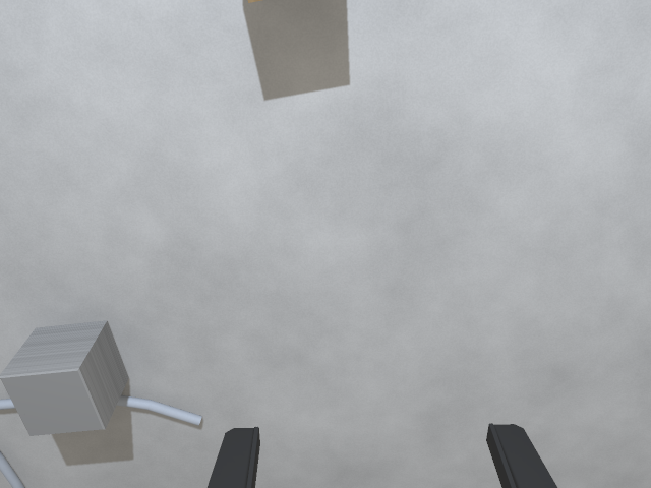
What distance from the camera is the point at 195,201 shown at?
0.261 metres

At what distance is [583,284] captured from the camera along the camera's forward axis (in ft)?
0.918

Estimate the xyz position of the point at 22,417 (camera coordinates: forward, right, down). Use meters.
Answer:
(0.273, -0.144, 0.082)

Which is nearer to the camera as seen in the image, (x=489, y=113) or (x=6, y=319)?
(x=489, y=113)

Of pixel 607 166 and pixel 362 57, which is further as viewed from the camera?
pixel 607 166

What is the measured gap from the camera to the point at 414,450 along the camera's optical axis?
1.097 feet

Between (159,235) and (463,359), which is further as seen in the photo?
(463,359)

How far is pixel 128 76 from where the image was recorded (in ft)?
0.772

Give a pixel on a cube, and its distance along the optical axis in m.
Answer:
(66, 378), 0.262 m

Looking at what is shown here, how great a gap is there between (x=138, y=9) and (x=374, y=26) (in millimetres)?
92

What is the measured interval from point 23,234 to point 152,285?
0.206ft

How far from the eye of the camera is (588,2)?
8.67 inches

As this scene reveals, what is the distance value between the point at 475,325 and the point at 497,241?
4.9 cm

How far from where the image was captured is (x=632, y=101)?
0.238m

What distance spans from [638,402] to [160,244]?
10.53 inches

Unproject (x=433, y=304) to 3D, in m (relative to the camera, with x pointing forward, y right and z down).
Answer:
(0.286, 0.054, 0.030)

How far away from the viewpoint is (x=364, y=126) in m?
0.244

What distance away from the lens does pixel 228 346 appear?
0.300 metres
